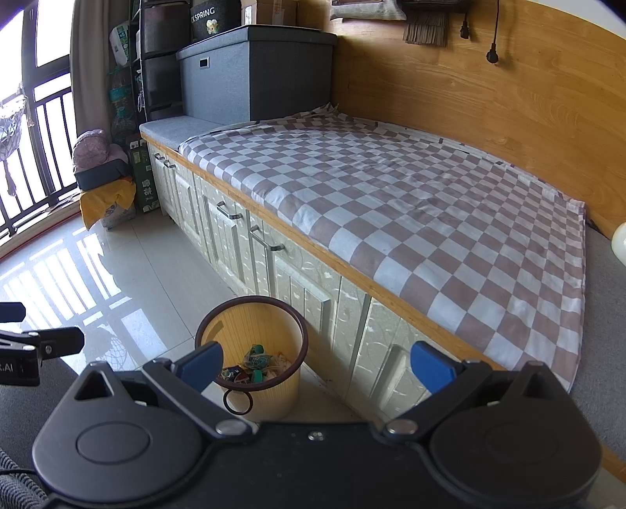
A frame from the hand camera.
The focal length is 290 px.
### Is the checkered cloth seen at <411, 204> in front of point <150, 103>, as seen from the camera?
Yes

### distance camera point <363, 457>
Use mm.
47mm

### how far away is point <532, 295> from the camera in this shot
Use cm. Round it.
31cm

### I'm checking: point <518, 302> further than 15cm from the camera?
Yes

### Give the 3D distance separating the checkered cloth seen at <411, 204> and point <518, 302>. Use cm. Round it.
25cm

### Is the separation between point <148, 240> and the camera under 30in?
No

